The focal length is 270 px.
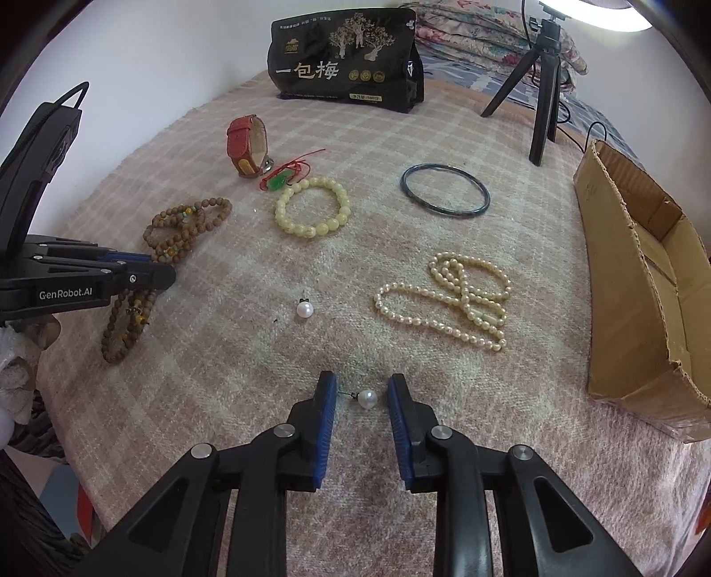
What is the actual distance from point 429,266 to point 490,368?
0.067 metres

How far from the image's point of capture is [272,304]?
0.476 ft

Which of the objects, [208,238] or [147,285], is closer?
[147,285]

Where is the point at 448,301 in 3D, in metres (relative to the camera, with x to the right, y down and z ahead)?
(0.048, -0.004, 0.140)

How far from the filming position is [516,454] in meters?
0.061

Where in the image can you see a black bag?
(347, 62)

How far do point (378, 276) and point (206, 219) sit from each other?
0.471 ft

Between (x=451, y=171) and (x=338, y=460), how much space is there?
22.5cm

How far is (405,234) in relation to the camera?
16.6 cm

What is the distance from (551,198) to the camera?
0.191 meters

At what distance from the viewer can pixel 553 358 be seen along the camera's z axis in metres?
0.122

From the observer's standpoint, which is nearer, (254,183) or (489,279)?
(489,279)

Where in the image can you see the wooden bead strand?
(178,231)

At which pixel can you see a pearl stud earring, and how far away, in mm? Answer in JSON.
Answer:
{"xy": [367, 398], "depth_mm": 119}

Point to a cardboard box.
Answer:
(645, 275)

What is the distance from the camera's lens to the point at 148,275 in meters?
0.136

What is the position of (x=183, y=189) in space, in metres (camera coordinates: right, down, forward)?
(-0.174, -0.118, 0.213)

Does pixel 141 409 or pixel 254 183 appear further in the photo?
pixel 254 183

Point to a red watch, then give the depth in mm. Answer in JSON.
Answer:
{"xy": [245, 147], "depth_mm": 175}

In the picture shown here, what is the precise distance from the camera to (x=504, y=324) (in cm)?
13.4

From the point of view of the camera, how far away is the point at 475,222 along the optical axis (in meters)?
0.171

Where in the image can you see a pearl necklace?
[471,306]

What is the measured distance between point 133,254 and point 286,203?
12.3 cm
